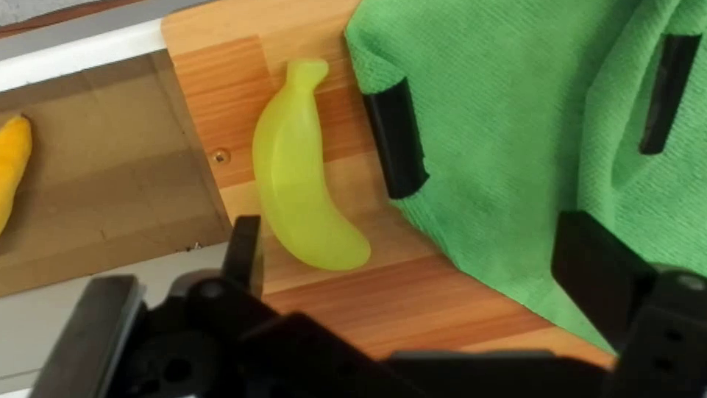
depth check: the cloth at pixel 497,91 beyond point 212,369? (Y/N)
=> Y
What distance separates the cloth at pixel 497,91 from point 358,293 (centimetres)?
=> 11.4 centimetres
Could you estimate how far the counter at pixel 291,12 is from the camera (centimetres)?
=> 21.3 centimetres
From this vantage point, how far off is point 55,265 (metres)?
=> 0.360 metres
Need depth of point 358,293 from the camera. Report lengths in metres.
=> 0.265 metres
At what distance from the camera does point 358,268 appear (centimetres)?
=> 26.0 centimetres
